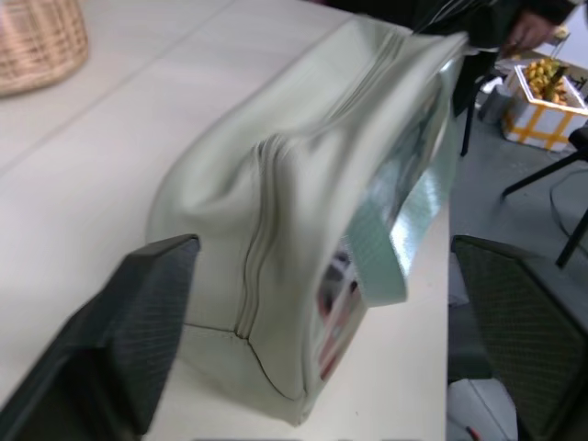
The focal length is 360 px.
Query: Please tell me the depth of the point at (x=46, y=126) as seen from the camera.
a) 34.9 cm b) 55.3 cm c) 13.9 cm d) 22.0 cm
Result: a)
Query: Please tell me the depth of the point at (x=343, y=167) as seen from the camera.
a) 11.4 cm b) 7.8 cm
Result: a)
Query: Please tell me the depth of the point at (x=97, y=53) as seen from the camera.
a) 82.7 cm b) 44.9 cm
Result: b)
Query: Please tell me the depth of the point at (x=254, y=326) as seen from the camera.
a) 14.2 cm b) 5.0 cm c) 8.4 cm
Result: a)
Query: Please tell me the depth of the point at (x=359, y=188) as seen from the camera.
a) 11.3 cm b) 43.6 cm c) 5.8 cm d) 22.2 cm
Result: a)
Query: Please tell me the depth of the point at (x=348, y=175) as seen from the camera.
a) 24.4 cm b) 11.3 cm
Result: b)
